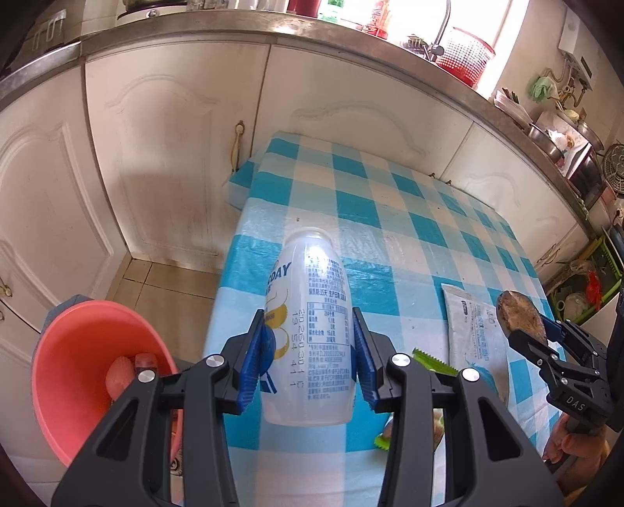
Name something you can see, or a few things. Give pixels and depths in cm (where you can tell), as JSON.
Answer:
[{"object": "pink bin", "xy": [90, 362]}, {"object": "white plastic bottle", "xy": [308, 328], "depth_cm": 9.1}, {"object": "red basket", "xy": [464, 54]}, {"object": "checkered table", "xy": [390, 218], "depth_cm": 29.4}, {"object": "white pouch", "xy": [472, 335], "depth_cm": 19.1}]

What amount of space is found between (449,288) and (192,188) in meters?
0.53

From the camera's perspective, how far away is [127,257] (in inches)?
26.91

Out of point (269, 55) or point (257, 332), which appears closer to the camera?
point (257, 332)

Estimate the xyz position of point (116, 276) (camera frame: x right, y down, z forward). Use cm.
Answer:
(-65.5, 7.4, 61.9)

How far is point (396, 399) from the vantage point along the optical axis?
6.3cm

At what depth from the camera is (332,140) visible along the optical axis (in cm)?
40.6

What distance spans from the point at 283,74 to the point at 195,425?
42.8 centimetres

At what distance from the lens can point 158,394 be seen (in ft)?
0.19

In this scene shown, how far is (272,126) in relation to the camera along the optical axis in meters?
0.38

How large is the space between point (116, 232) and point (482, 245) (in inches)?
36.79

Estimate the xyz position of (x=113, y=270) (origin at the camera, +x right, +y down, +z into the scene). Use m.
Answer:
(-0.625, 0.048, 0.580)

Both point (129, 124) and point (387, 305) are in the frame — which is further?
point (129, 124)

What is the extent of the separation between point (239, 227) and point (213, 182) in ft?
1.05

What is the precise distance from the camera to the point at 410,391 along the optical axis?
0.199 feet

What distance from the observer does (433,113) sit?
34.3 cm

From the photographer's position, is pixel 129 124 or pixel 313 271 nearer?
pixel 313 271

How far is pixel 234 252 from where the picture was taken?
199 millimetres
